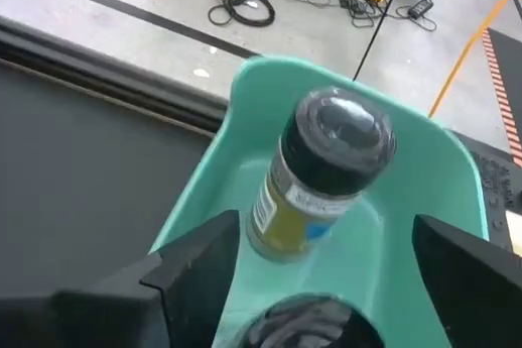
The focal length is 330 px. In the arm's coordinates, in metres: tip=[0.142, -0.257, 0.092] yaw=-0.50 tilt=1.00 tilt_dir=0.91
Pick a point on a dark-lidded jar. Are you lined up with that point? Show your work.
Dark-lidded jar: at (334, 145)
Going straight down, the gripper lands at: (276, 297)
Error right in the picture ≈ 0.001 m
Error up in the picture ≈ 0.029 m
Picture right, in the arm's axes = (cos(yaw), sin(yaw)) = (cos(-0.50), sin(-0.50)) = (0.878, -0.479)
Picture up, in the arm's axes = (-sin(yaw), cos(yaw)) = (0.479, 0.878)
Move = error right * picture right + error up * picture up = 0.001 * (0.878, -0.479) + 0.029 * (0.479, 0.878) = (0.015, 0.025) m
Target = tip + move = (0.142, -0.257) + (0.015, 0.025) = (0.157, -0.232) m
Length of the move = sqrt(0.015^2 + 0.025^2) = 0.029 m
Lined up (within 0.02 m)? 0.029 >= 0.02, so no
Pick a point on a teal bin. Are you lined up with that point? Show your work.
Teal bin: at (448, 177)
Going straight down, the gripper lands at: (276, 297)
Error right in the picture ≈ 0.087 m
Error up in the picture ≈ 0.057 m
Picture right, in the arm's axes = (cos(yaw), sin(yaw)) = (cos(-0.50), sin(-0.50)) = (0.878, -0.479)
Picture up, in the arm's axes = (-sin(yaw), cos(yaw)) = (0.479, 0.878)
Move = error right * picture right + error up * picture up = 0.087 * (0.878, -0.479) + 0.057 * (0.479, 0.878) = (0.104, 0.008) m
Target = tip + move = (0.142, -0.257) + (0.104, 0.008) = (0.246, -0.249) m
Length of the move = sqrt(0.104^2 + 0.008^2) = 0.104 m
Lined up (within 0.02 m)? 0.104 >= 0.02, so no
